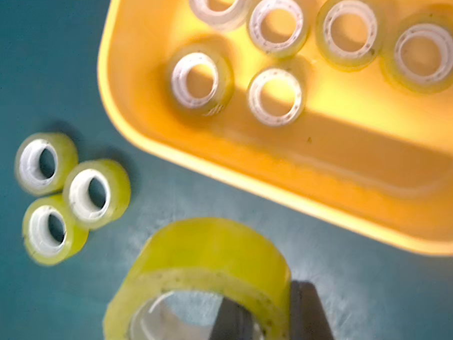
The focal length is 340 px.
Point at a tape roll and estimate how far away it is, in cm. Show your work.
Pixel: (41, 184)
Edge pixels: (15, 164), (76, 164)
Span in the image = 76 - 15 = 61 px
True span ≈ 4.8 cm
Depth = focal length × true span / span in the image = 340 × 4.8 / 61 = 26.8 cm
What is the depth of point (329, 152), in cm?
24.1
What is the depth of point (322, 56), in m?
0.235
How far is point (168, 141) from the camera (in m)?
0.204
